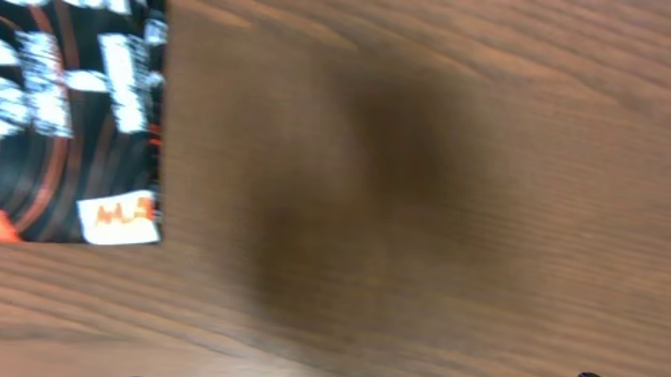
grip width for the orange-and-white tag seen at x=116, y=216 (centimetres): 2.3
